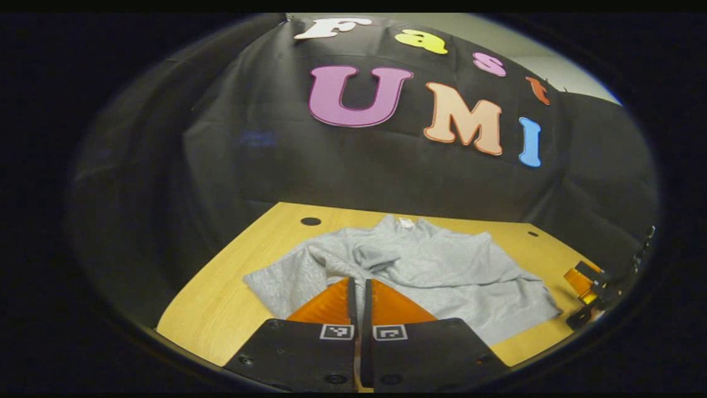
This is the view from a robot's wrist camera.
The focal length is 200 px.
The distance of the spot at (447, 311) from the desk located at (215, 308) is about 344 mm.
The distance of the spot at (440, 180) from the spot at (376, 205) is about 257 mm.
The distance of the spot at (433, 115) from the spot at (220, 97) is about 767 mm.
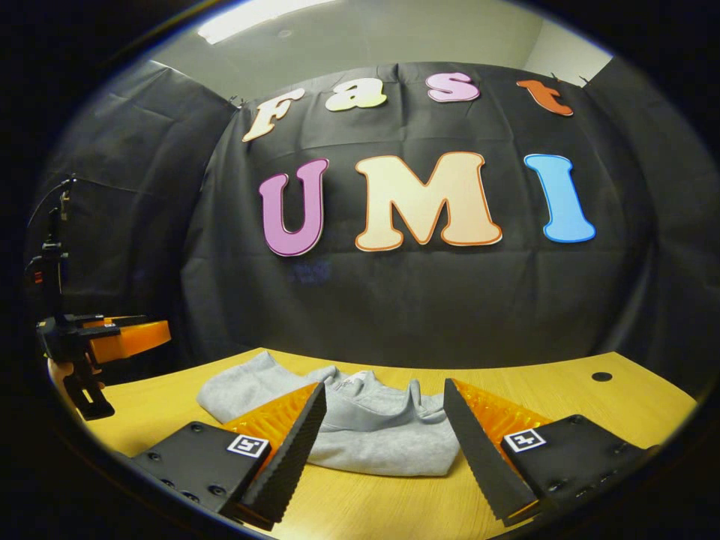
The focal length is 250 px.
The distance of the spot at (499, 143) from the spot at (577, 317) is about 579 mm.
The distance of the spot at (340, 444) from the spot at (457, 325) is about 420 mm.
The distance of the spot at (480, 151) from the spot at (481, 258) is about 342 mm.
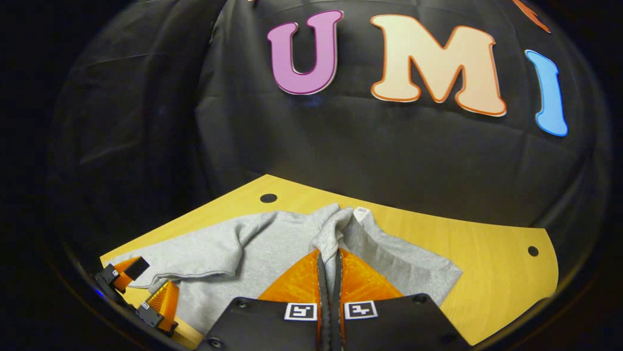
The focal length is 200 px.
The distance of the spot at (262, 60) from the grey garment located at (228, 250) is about 673 mm.
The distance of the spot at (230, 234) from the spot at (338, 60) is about 588 mm.
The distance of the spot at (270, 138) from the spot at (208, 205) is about 364 mm.
